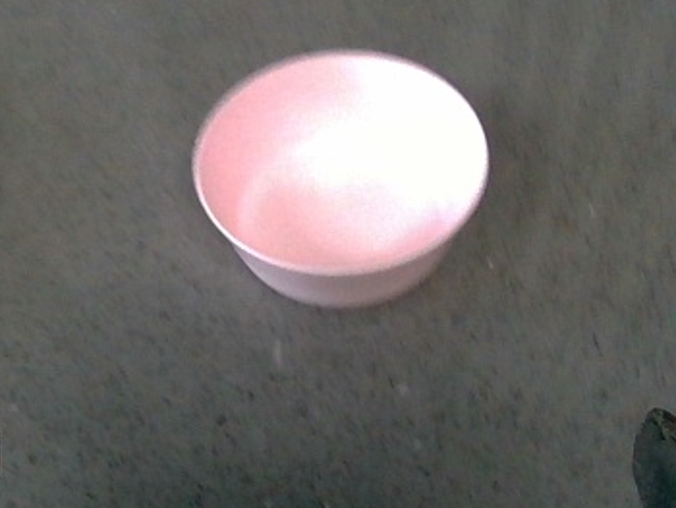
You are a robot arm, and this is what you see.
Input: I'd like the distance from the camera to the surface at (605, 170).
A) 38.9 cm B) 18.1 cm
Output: A
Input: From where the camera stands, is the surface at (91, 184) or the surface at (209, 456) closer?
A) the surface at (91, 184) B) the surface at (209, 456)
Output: B
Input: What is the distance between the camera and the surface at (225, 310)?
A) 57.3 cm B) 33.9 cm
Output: B
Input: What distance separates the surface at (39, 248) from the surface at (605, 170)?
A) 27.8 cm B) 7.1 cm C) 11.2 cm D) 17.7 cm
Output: A
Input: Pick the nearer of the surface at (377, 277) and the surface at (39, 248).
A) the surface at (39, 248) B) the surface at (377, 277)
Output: B
